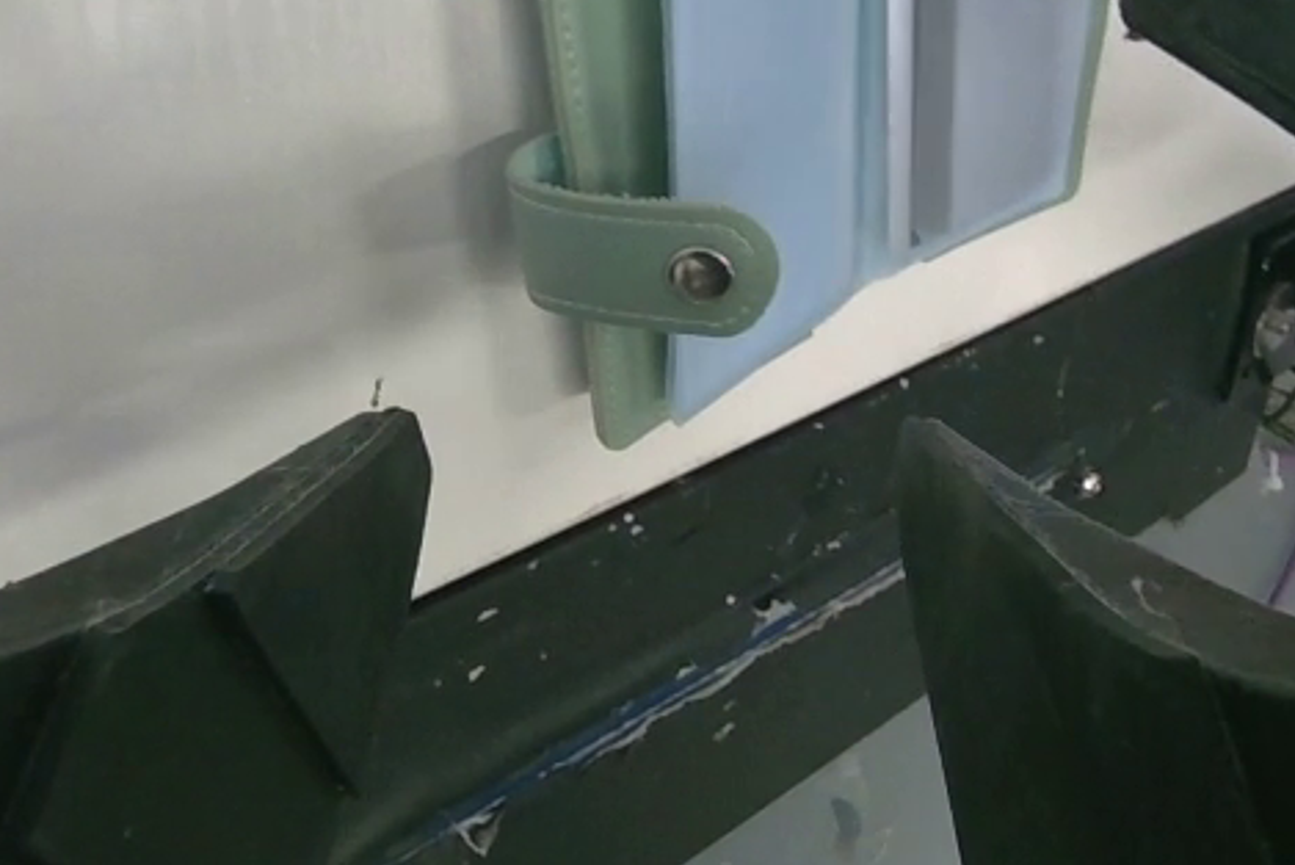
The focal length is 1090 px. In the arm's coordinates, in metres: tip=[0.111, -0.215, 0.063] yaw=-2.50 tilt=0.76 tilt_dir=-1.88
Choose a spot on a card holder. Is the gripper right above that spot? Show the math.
Card holder: pixel (821, 23)
Where the gripper would land: (474, 291)
Error right in the image ≈ 0.066 m
Error up in the image ≈ 0.040 m
Image right, in the arm's axes = (cos(yaw), sin(yaw)) = (cos(-2.50), sin(-2.50)) = (-0.801, -0.598)
Image up, in the arm's axes = (-sin(yaw), cos(yaw)) = (0.598, -0.801)
Move = error right × image right + error up × image up = 0.066 × (-0.801, -0.598) + 0.040 × (0.598, -0.801) = (-0.029, -0.072) m
New position = tip + move = (0.111, -0.215) + (-0.029, -0.072) = (0.082, -0.287) m
Length of the move = √((-0.029)² + (-0.072)²) = 0.078 m
Lined up (within 0.02 m)? 0.078 ≥ 0.02, so no
